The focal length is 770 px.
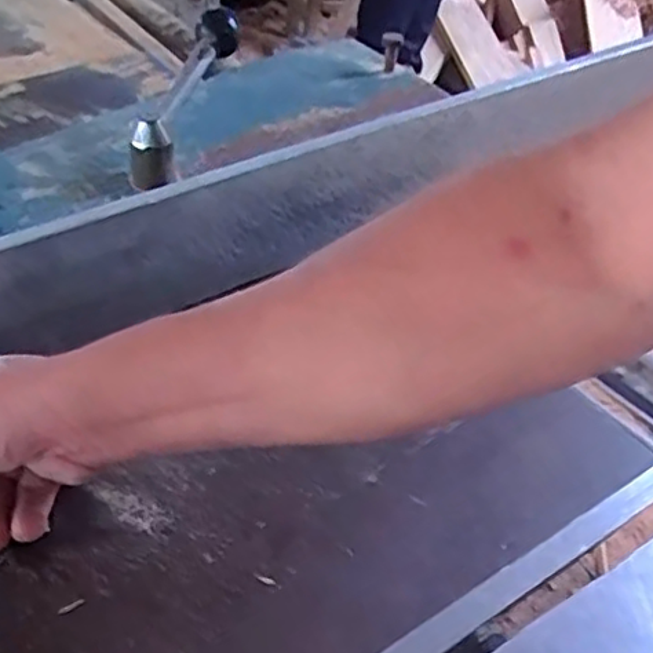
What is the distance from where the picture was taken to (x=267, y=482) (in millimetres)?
428

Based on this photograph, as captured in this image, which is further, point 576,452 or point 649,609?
point 576,452

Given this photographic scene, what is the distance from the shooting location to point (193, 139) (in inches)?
22.88

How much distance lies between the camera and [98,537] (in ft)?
1.284

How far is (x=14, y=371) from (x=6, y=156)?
0.839 feet

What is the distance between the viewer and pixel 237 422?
1.092ft

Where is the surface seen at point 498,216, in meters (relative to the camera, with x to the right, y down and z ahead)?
(0.065, -0.041, 0.305)

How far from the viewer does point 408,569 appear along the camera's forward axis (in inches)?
15.42

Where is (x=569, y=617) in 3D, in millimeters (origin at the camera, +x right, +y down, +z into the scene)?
(122, 147, 380)

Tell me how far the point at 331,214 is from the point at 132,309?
0.161m

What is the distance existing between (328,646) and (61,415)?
0.167 metres

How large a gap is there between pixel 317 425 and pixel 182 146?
0.316m

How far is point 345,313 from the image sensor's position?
30.3cm

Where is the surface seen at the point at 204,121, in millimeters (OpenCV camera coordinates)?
(-94, -155, 604)

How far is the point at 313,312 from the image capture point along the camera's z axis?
311 mm

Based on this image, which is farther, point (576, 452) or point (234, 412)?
point (576, 452)

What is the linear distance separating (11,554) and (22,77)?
0.549m

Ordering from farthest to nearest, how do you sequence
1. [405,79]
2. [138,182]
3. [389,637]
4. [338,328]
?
1. [405,79]
2. [138,182]
3. [389,637]
4. [338,328]

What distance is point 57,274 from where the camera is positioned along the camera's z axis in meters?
0.454

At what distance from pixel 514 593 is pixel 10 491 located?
0.265 meters

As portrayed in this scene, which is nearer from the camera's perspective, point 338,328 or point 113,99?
point 338,328

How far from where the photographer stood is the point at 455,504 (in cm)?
43.3

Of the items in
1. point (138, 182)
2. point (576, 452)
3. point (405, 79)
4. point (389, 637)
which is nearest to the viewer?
point (389, 637)
